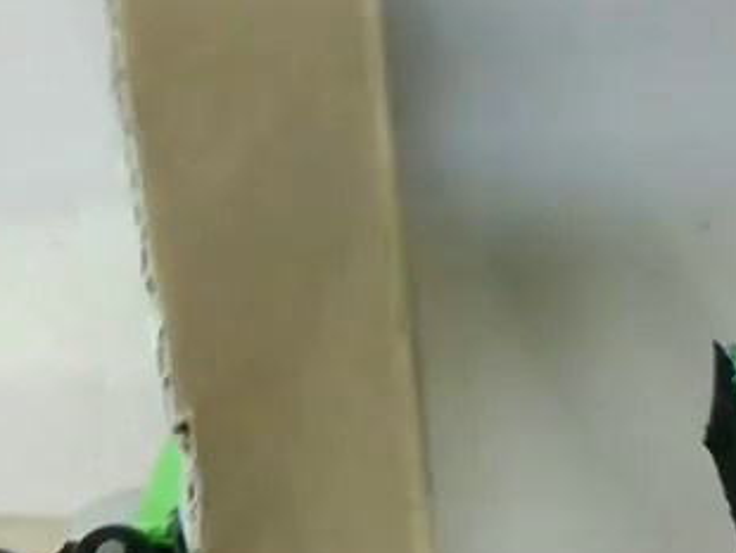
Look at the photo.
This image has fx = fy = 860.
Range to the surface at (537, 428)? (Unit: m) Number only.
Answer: 0.341
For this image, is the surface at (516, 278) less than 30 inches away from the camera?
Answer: yes
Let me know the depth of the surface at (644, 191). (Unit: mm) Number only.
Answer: 316
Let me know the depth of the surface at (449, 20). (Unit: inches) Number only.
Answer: 12.1
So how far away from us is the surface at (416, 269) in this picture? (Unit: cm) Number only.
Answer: 33.0
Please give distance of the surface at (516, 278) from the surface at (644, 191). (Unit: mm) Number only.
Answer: 60
